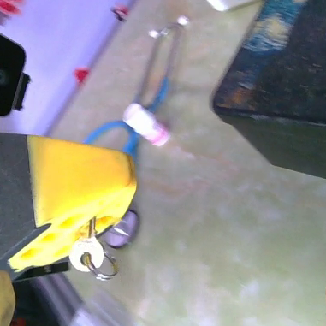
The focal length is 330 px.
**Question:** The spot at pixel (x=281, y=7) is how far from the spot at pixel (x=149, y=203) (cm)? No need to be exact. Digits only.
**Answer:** 23

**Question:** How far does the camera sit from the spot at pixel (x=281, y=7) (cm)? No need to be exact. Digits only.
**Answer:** 23

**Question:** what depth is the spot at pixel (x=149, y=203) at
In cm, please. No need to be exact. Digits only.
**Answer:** 37

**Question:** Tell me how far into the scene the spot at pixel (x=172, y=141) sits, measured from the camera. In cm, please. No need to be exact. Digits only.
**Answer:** 39

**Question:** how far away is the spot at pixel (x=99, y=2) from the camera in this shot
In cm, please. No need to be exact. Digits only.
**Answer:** 74

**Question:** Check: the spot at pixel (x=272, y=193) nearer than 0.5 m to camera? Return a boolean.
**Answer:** true

